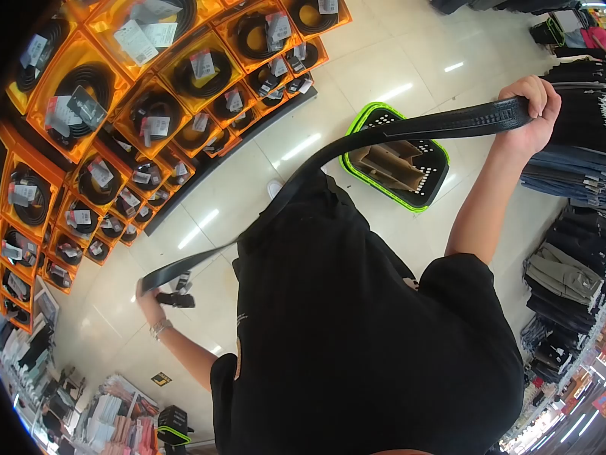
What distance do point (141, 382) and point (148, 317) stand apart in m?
2.811

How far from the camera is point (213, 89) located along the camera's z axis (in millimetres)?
451

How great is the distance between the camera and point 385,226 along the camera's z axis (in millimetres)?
1669

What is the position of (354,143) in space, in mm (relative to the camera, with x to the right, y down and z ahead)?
(87, -147, 381)

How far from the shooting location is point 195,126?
26.85 inches

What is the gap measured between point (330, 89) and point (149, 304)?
139.8cm

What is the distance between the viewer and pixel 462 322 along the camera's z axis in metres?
0.187

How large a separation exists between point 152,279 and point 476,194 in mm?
619

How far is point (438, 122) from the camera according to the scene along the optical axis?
21.6 cm

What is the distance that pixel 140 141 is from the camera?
0.442m

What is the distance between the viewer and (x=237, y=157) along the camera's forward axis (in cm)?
132.6

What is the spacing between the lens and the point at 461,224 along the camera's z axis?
294 millimetres

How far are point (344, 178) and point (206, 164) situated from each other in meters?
0.857

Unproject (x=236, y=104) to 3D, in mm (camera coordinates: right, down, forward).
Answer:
(-236, -418, 701)

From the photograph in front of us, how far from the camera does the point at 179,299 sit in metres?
0.584

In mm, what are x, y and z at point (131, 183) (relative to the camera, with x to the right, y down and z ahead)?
(-644, -166, 683)
